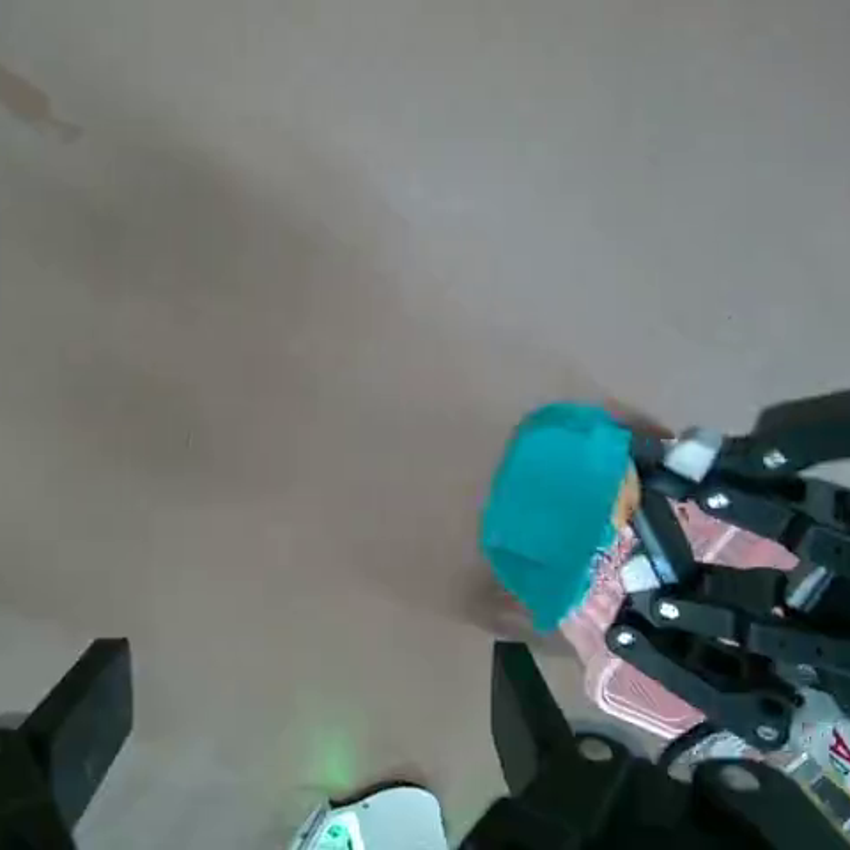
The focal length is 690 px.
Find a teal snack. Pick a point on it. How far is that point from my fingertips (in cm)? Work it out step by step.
Where the fingertips would meet: at (315, 657), depth: about 15.6 cm
Teal snack: at (556, 512), depth: about 23.3 cm
Forward = object depth - fingertip depth = 23.3 - 15.6 = 7.7 cm
Right of the fingertips: about 7.8 cm
Down from the fingertips: about -2.4 cm
Total distance = sqrt(forward^2 + right^2 + down^2) = sqrt(7.7^2 + 7.8^2 + (-2.4)^2) = 11.2 cm
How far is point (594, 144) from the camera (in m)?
0.580
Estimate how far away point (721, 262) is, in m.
0.671
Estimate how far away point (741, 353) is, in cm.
72.6
